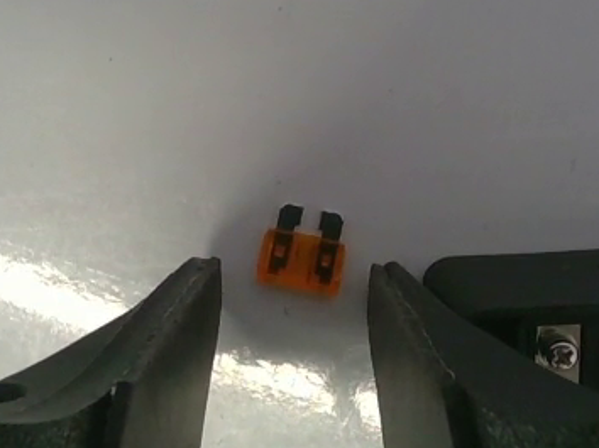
Q1. Tell me how far into the scene the surface at (474, 254) sits, measured from the camera. Measure in centimetres. No need to be exact. Tell me briefly.
A1. Depth: 15 centimetres.

Q2. Which lies at the greater depth: the surface at (589, 315) or the surface at (368, 215)? Tell me briefly.
A2. The more distant is the surface at (368, 215).

Q3. Range to the surface at (486, 409)? Measure in centimetres. No need to be exact. Tell me briefly.
A3. About 7 centimetres from the camera.

Q4. Is it the surface at (273, 408) or the surface at (498, 16) that's closer to the camera? Tell me briefly.
A4. The surface at (498, 16), I think.

Q5. So how far away from us is the surface at (522, 132) in this picture? Measure in centimetres. No need to be exact. Tell me briefly.
A5. I'd say 14 centimetres.

